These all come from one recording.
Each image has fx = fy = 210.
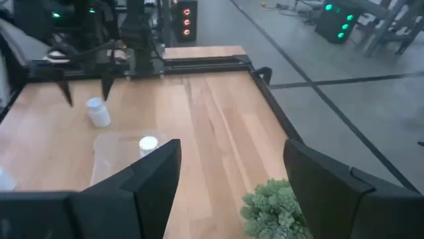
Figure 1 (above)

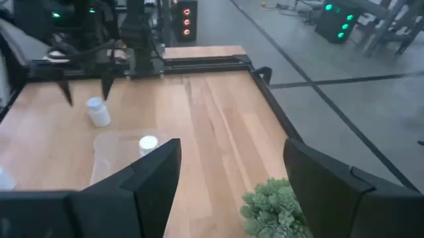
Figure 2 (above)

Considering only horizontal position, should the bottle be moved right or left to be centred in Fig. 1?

Right

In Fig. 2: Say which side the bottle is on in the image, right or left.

Left

